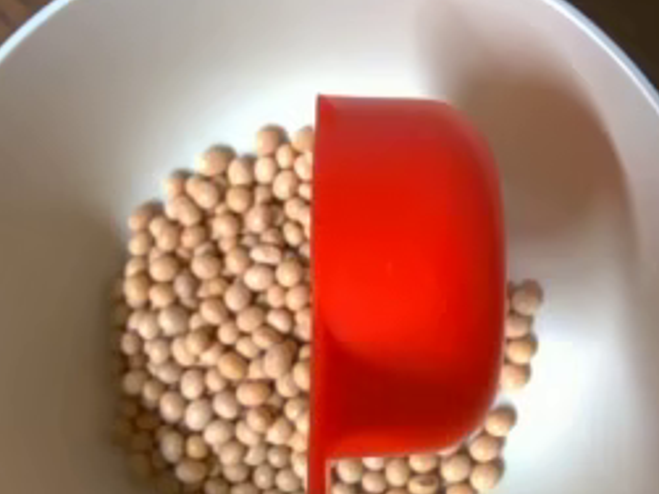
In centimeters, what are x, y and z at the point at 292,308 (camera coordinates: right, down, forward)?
(-0.9, 1.6, 21.7)

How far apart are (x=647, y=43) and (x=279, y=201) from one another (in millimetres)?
121

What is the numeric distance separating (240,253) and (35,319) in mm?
53

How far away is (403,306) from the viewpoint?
114 mm

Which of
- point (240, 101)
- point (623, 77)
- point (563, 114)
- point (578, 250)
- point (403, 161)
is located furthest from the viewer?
point (240, 101)

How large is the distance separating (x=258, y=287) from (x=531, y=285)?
6.9 centimetres

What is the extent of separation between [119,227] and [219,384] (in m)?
0.049

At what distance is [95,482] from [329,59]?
12.0cm

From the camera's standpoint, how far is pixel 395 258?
11.6 centimetres

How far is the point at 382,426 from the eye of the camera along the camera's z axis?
4.45 inches

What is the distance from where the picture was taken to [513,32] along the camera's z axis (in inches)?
6.56

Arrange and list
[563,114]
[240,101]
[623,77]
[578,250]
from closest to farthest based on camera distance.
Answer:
[623,77], [563,114], [578,250], [240,101]

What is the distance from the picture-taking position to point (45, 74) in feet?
0.595

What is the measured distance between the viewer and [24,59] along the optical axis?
0.175 m

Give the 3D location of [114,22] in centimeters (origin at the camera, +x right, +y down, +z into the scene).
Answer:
(-4.5, -4.7, 18.0)

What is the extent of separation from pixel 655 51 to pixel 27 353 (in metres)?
0.195

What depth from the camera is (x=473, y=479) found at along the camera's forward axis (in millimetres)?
211

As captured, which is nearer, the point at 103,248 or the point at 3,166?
the point at 3,166

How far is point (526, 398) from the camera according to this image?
0.213 m

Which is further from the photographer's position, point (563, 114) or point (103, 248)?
point (103, 248)

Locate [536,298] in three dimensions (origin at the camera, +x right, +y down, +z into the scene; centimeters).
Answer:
(5.2, 1.3, 21.3)

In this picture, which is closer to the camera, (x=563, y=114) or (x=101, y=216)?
(x=563, y=114)

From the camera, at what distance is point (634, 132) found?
6.31 inches
